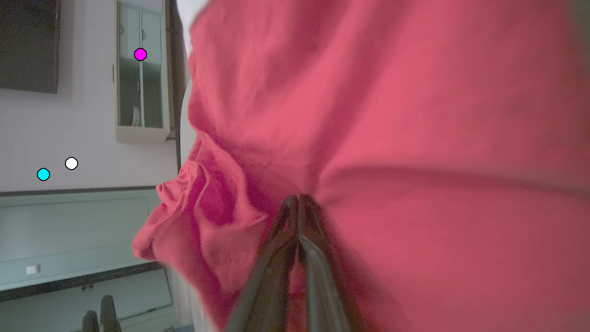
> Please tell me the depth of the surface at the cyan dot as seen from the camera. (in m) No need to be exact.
1.6
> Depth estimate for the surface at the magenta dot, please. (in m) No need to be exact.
1.7
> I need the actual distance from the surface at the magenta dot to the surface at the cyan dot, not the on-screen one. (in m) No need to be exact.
1.2
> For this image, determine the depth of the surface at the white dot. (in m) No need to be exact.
1.7
